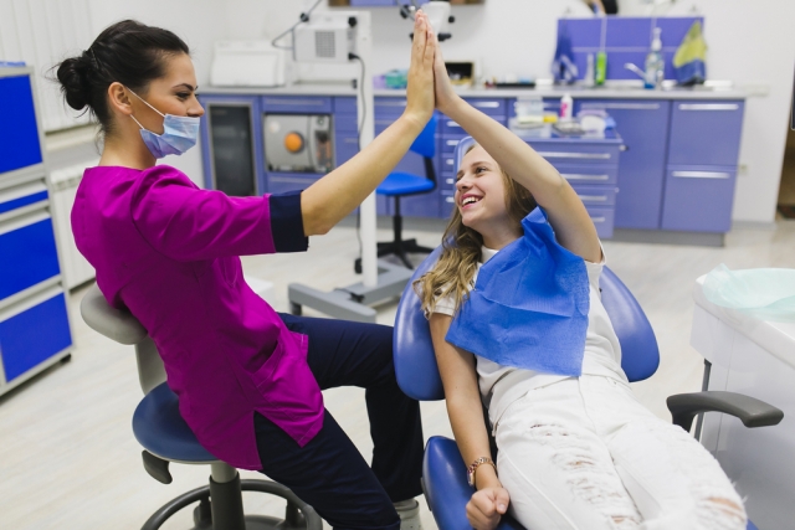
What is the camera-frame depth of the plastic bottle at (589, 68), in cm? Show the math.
Edges: (589, 53), (588, 87)
Real size across the view ≈ 22.5 cm
Size in the image = sqrt((589 - 588)^2 + (87 - 53)^2) = 34 px
Focal length ≈ 720 px
Distance = focal length * real size / size in the image = 720 * 22.5 / 34 = 476.5 cm
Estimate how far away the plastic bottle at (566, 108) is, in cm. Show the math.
Edges: (566, 92), (565, 122)
Real size across the view ≈ 16.5 cm
Size in the image = sqrt((566 - 565)^2 + (122 - 92)^2) = 30 px
Distance = focal length * real size / size in the image = 720 * 16.5 / 30 = 396.0 cm
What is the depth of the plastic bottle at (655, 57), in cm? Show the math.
Edges: (656, 27), (653, 88)
Real size across the view ≈ 39.4 cm
Size in the image = sqrt((656 - 653)^2 + (88 - 27)^2) = 61 px
Distance = focal length * real size / size in the image = 720 * 39.4 / 61 = 465.0 cm
